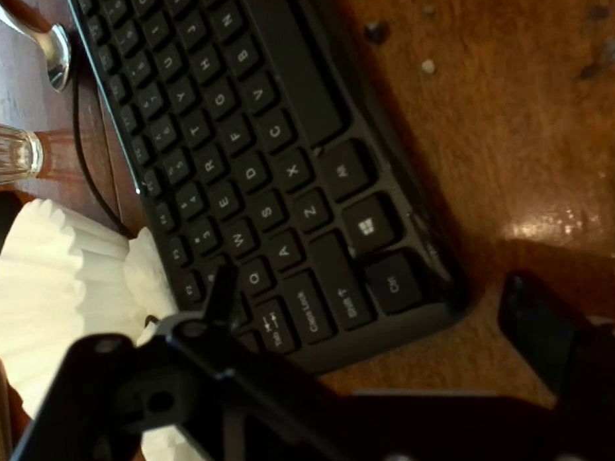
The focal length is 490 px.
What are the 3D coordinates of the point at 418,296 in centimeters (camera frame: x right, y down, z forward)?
(3.9, 2.3, 17.5)

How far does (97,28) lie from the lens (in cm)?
25.8

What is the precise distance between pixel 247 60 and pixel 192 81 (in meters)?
0.035

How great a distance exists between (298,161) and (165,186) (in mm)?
81

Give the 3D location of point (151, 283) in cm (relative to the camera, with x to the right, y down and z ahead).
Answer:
(-7.8, 2.7, 24.0)

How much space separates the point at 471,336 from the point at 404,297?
0.034 meters

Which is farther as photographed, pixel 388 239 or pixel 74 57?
pixel 74 57

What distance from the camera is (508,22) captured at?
16.9 cm

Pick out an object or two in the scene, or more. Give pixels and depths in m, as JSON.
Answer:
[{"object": "table", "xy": [511, 138], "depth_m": 0.173}, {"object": "metal spoon", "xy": [59, 55], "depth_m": 0.309}, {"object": "black computer keyboard", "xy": [236, 135], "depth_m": 0.212}]

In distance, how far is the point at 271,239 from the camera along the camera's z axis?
0.679ft

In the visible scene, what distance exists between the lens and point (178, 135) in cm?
23.2

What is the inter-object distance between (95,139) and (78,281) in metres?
0.114

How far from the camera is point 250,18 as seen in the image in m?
0.208

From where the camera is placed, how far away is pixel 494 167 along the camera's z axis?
0.582 ft

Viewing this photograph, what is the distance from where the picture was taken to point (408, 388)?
0.677 feet

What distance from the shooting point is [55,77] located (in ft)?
1.023

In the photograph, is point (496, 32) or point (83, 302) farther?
point (83, 302)

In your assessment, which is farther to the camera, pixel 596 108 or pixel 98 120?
pixel 98 120
